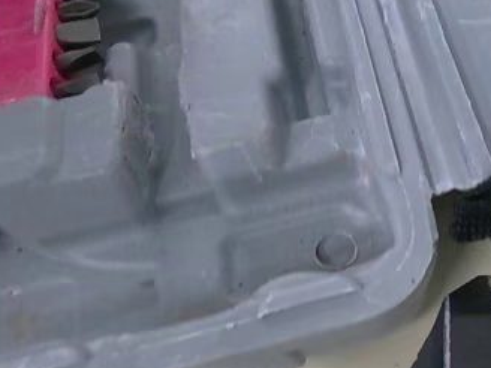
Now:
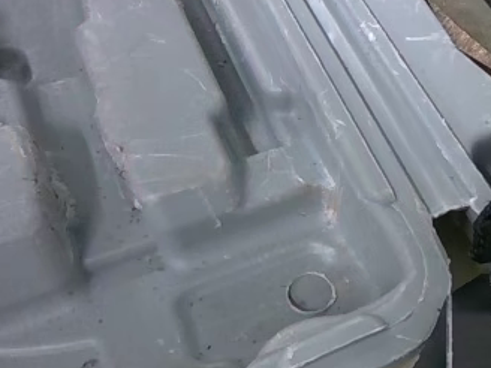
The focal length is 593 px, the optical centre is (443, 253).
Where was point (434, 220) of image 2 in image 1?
[434, 197]
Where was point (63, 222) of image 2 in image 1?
[145, 164]
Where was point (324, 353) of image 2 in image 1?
[297, 303]
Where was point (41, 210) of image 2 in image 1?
[124, 153]
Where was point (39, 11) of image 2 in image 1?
out of view
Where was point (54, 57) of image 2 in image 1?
[169, 25]
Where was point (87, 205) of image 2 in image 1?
[165, 153]
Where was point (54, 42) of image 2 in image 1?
[172, 12]
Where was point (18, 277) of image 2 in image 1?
[101, 205]
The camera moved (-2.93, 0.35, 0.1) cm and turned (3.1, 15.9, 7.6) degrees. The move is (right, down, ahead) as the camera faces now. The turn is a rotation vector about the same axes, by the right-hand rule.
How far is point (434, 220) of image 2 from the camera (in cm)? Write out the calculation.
In image 1: (434, 197)
Lens distortion: small
With the camera's turn undone = (434, 197) rotated by (-3.1, -15.9, -7.6) degrees = (259, 241)
Shift in x = 259 - 434 = -175 px
Pixels from centre = 259 - 443 = -184 px
Depth = (focal length * move right - pixels from centre * move ahead) / shift = (593 * (-2.93) - (-184) * 0.1) / (-175) = (-1737.49 - (-18.4)) / (-175) = -1719.09 / (-175) = 9.8 cm
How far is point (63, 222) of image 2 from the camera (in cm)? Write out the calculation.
In image 1: (145, 164)
Lens distortion: small
With the camera's turn undone = (145, 164) rotated by (-3.1, -15.9, -7.6) degrees = (-109, 242)
Shift in x = -109 - 63 = -172 px
Pixels from centre = -109 - 443 = -552 px
Depth = (focal length * move right - pixels from centre * move ahead) / shift = (593 * (-2.93) - (-552) * 0.1) / (-172) = (-1737.49 - (-55.2)) / (-172) = -1682.29 / (-172) = 9.8 cm
